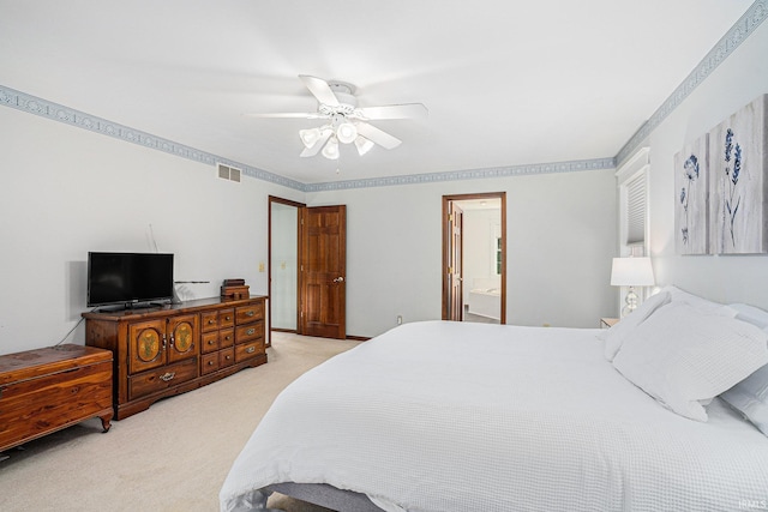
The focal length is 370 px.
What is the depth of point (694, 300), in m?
1.88
